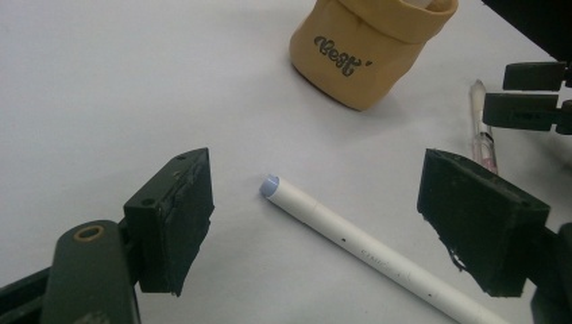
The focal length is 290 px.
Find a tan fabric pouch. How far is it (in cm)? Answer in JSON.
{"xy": [367, 46], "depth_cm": 17.1}
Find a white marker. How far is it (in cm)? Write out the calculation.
Pixel: (364, 246)
Edge pixels: (376, 269), (389, 247)
Span in the image = √((389 - 376)² + (269 - 247)²) = 26 px
Actual span ≈ 1.2 cm
Distance from the camera = focal length · actual span / span in the image = 290 · 1.2 / 26 = 13.4 cm
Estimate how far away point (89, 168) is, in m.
0.13
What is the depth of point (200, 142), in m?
0.16
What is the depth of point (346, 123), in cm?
20.1
